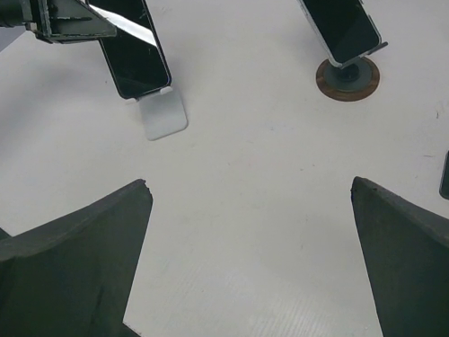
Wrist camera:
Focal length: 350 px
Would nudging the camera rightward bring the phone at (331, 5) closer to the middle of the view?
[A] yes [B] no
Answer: [A]
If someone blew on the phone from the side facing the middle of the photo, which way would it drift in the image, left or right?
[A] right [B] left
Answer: [A]
